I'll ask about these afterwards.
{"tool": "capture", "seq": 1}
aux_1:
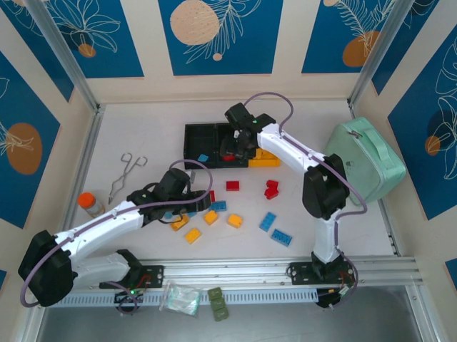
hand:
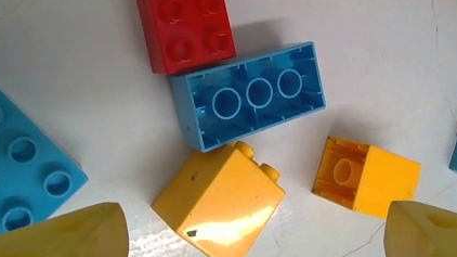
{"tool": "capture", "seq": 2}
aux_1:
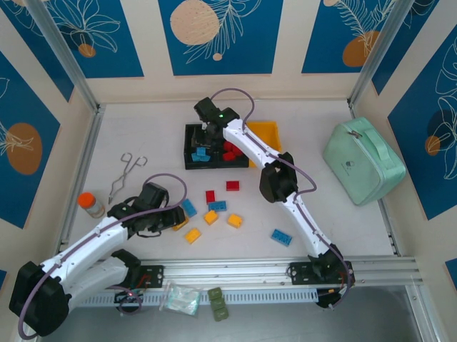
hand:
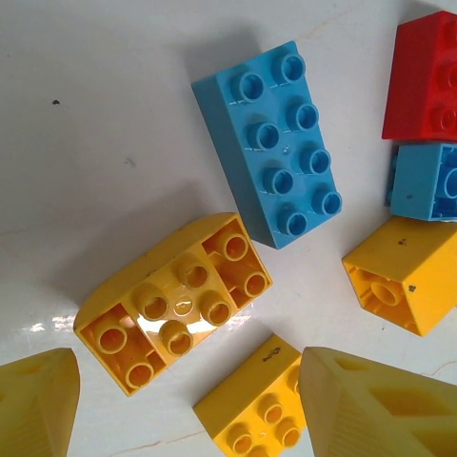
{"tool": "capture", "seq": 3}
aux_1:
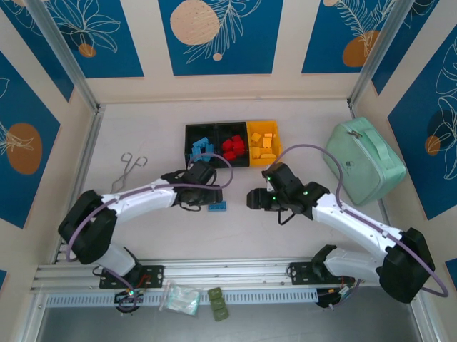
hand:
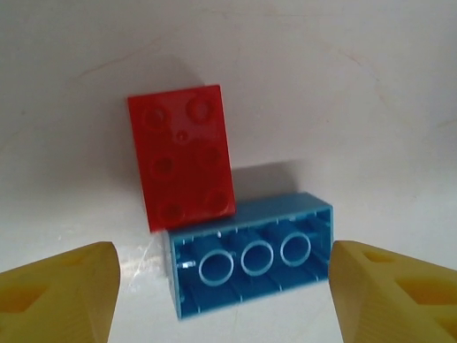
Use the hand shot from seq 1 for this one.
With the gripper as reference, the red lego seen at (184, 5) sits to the left.
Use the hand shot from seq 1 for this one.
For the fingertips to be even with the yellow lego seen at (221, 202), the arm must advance 55mm.
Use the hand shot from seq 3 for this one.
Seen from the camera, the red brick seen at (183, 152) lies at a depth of 118mm.
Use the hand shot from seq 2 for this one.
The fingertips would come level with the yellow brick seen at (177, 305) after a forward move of 30mm.
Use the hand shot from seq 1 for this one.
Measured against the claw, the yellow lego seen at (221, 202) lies left.
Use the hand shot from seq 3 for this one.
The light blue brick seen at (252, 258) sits 42mm from the gripper's fingertips.
